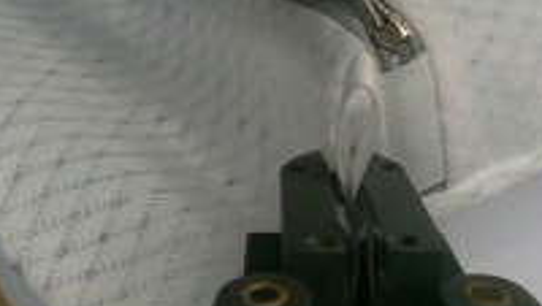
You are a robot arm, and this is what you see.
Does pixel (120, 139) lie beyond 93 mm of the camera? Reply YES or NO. YES
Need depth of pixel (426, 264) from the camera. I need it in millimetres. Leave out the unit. 74
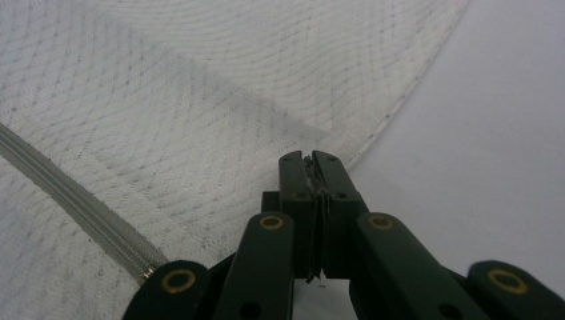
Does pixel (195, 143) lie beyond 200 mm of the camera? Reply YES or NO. NO
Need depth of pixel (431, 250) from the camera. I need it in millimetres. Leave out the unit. 105
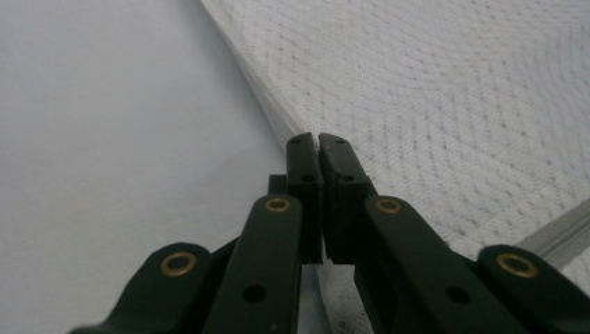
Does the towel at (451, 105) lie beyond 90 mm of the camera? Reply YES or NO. YES
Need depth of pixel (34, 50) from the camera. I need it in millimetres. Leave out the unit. 132
